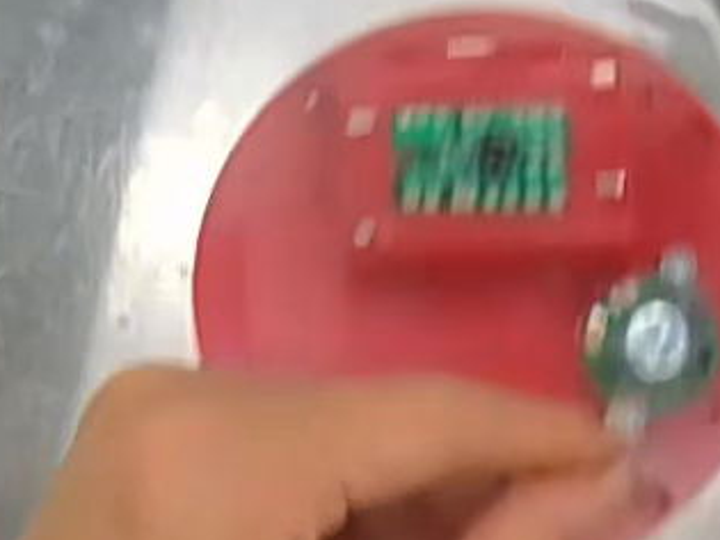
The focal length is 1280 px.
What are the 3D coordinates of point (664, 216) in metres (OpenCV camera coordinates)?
(0.063, -0.011, 0.271)

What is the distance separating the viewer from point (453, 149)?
270 millimetres

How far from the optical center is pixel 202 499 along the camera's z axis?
182 millimetres

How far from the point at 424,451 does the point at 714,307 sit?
100 mm

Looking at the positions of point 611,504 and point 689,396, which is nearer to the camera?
point 611,504

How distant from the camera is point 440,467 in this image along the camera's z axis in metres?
0.20

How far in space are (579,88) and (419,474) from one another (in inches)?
4.11

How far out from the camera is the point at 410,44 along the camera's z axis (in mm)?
279

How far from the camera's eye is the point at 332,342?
0.28 metres

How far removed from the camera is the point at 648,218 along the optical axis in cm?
27.0

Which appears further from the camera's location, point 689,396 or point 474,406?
point 689,396

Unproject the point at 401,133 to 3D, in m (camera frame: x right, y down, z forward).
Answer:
(0.009, -0.028, 0.270)

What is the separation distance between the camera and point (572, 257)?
271 millimetres

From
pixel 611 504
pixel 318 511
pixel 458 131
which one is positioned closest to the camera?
pixel 318 511

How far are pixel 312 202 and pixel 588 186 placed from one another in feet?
0.19

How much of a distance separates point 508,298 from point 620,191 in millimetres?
33

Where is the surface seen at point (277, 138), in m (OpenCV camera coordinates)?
(-0.018, -0.029, 0.285)

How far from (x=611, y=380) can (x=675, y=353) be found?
0.01 meters

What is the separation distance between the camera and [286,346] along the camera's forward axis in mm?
282

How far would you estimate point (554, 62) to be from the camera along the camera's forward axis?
0.891 ft

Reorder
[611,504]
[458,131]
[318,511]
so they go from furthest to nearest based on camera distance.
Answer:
[458,131] > [611,504] > [318,511]

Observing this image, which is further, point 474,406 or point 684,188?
point 684,188

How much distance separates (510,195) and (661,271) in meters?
0.04
